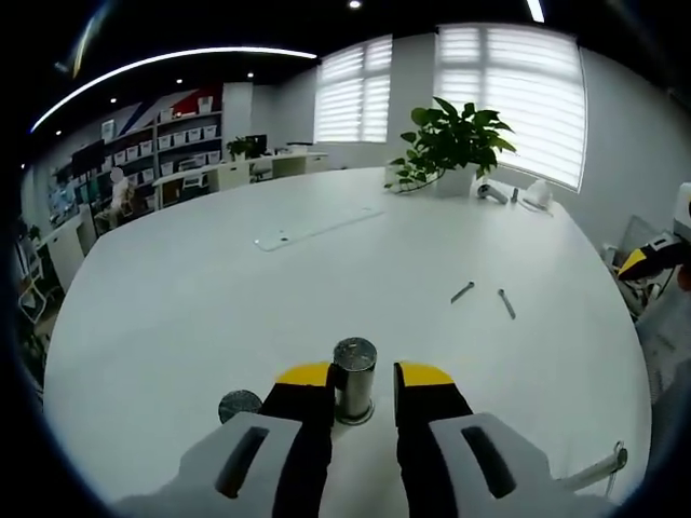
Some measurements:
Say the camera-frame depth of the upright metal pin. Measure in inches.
3.7
